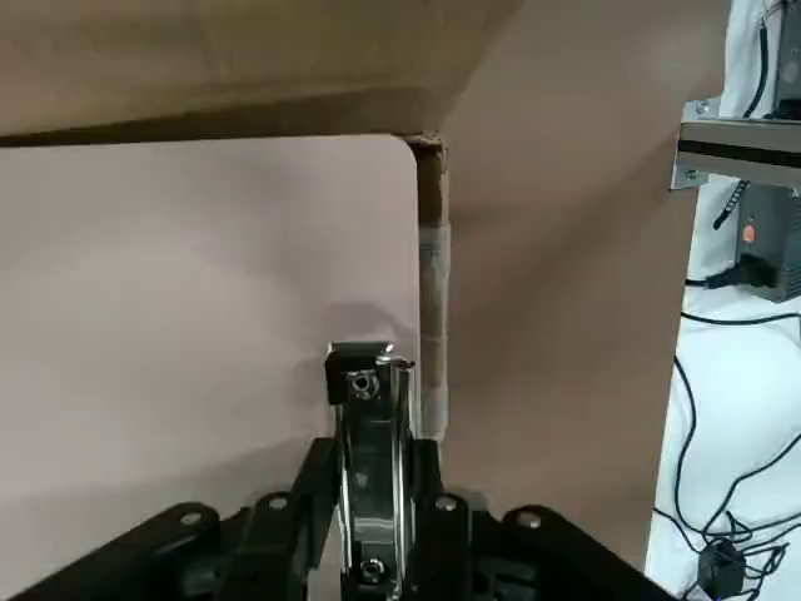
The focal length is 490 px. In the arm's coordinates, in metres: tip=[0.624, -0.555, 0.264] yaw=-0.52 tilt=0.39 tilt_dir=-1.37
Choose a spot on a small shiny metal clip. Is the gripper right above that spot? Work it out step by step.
Small shiny metal clip: at (368, 378)
Where the gripper would land: (377, 464)
Error right in the picture ≈ -0.003 m
Error up in the picture ≈ 0.037 m
Picture right, in the arm's axes = (cos(yaw), sin(yaw)) = (cos(-0.52), sin(-0.52)) = (0.868, -0.497)
Picture up, in the arm's axes = (-sin(yaw), cos(yaw)) = (0.497, 0.868)
Move = error right * picture right + error up * picture up = -0.003 * (0.868, -0.497) + 0.037 * (0.497, 0.868) = (0.016, 0.034) m
Target = tip + move = (0.624, -0.555) + (0.016, 0.034) = (0.640, -0.521) m
Length of the move = sqrt(0.016^2 + 0.034^2) = 0.038 m
Lined up (within 0.02 m)? 0.038 >= 0.02, so no
